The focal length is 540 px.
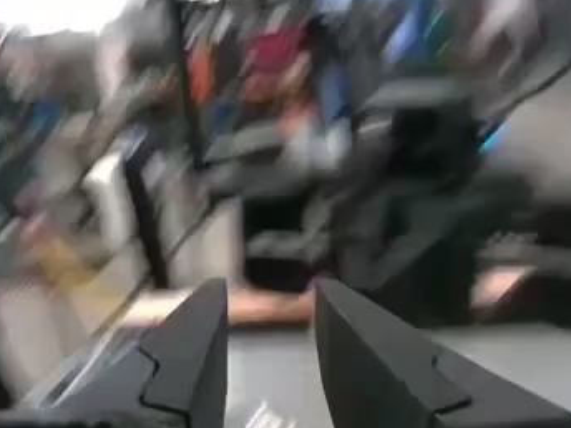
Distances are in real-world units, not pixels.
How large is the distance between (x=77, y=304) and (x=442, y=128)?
3267mm

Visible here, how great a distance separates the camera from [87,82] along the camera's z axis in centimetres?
386.8

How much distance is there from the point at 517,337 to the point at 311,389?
0.795 ft

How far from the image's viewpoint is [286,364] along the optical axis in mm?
653

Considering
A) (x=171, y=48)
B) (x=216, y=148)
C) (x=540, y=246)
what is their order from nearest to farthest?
(x=540, y=246) < (x=171, y=48) < (x=216, y=148)

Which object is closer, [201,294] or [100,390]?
[100,390]

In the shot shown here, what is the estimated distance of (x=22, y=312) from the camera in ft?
10.42

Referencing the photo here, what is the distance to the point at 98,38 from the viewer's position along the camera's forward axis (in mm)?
3771

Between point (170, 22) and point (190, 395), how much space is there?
1.09 m

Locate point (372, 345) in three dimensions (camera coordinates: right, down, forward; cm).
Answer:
(1.2, 1.9, 7.8)

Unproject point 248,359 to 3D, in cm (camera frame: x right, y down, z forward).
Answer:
(-4.9, 18.2, 67.6)

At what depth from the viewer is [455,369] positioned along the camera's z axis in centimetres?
7.1

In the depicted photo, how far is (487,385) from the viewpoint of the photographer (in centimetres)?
6.7

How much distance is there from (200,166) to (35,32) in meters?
3.38

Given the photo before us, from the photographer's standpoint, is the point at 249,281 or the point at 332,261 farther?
the point at 249,281

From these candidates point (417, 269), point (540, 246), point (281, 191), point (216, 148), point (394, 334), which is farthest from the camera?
point (216, 148)

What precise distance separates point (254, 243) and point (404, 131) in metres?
0.10

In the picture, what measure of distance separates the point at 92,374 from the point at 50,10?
387.6cm

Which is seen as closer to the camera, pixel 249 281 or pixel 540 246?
pixel 540 246

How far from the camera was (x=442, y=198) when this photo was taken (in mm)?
266

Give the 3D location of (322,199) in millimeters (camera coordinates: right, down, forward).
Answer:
(19, -8, 291)

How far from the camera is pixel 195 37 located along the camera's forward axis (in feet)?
3.50

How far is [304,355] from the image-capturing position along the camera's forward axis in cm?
66.3
